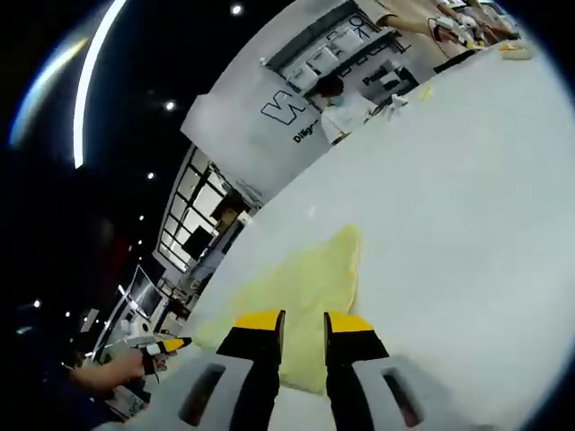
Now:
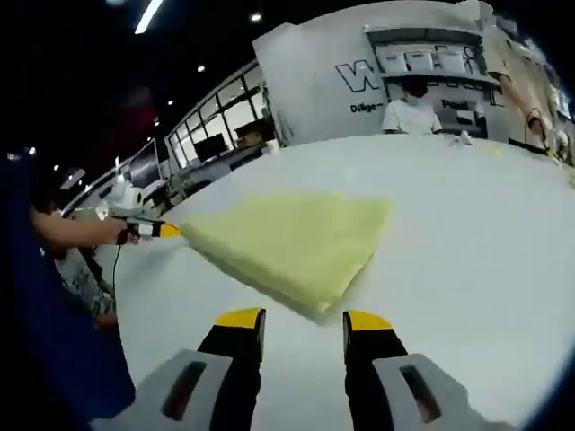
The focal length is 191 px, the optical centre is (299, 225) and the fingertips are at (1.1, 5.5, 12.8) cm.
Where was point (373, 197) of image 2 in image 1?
[341, 228]
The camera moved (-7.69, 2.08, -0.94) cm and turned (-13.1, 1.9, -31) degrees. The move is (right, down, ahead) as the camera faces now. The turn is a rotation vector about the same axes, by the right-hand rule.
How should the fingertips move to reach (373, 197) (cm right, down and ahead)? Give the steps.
Same point in image 1: (341, 228)
Lens distortion: too large to triangulate
Depth by eye ≈ 32.7 cm
Right of the camera ≈ 13.5 cm
Down from the camera ≈ -5.1 cm
Offset = (right, down, depth) - fingertips = (13.5, -5.1, 32.7) - (1.1, 5.5, 12.8) = (12.4, -10.6, 19.9) cm
If I closed now, would that point be between the fingertips? no
